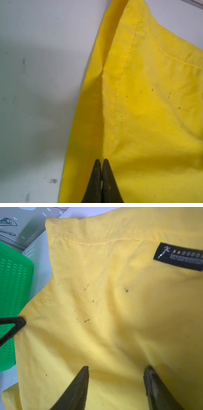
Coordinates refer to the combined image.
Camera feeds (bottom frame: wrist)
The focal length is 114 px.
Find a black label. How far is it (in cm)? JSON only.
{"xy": [183, 256], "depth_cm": 9.2}
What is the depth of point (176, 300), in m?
0.090
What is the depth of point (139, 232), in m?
0.114
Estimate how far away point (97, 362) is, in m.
0.126
